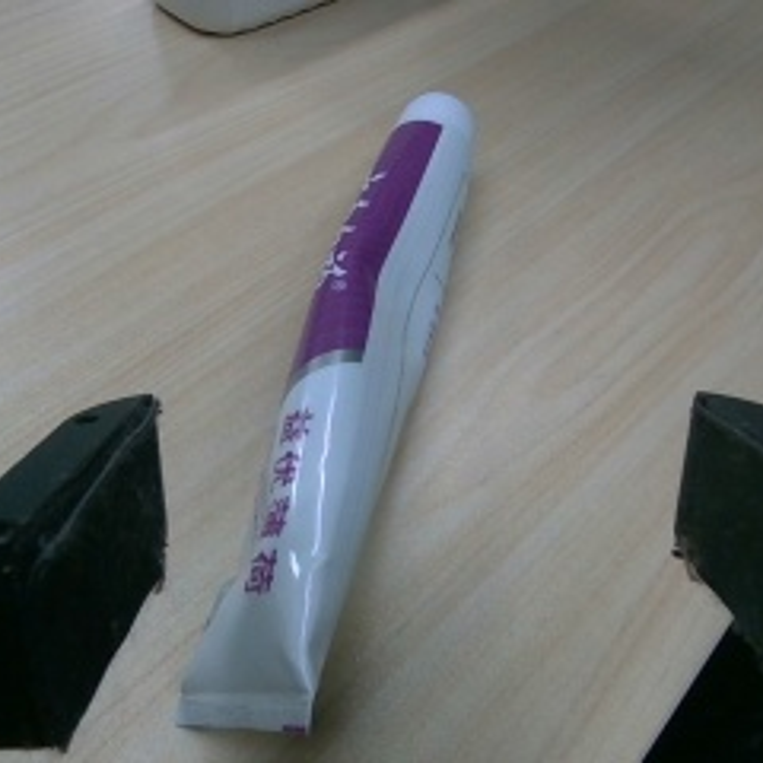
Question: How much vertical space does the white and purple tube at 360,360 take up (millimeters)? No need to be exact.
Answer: 30

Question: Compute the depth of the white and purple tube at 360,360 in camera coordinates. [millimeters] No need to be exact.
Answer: 151

